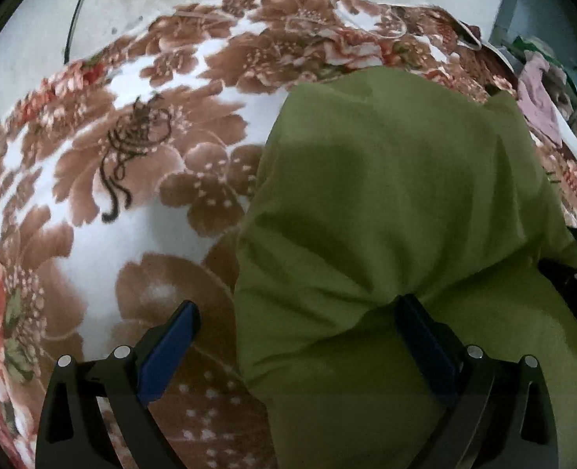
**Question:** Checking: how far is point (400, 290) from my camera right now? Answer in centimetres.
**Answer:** 10 centimetres

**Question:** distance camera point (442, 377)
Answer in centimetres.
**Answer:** 6 centimetres

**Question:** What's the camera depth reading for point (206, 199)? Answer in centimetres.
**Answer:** 16 centimetres

